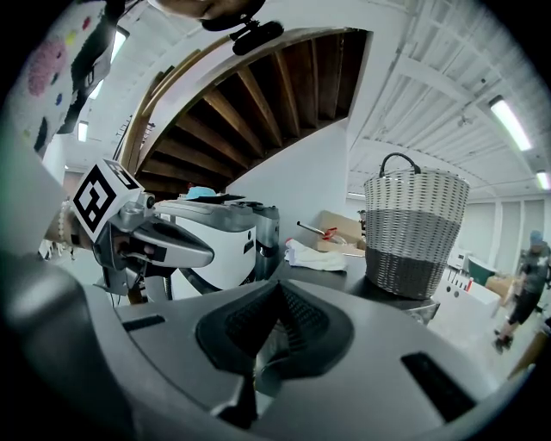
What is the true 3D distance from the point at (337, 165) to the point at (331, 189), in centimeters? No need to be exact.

34

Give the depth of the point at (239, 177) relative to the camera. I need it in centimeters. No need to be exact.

183

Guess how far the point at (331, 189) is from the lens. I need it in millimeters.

1689

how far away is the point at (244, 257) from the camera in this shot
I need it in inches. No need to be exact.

26

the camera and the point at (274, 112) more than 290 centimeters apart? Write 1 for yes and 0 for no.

0

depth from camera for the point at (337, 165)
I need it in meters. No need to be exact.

1.64

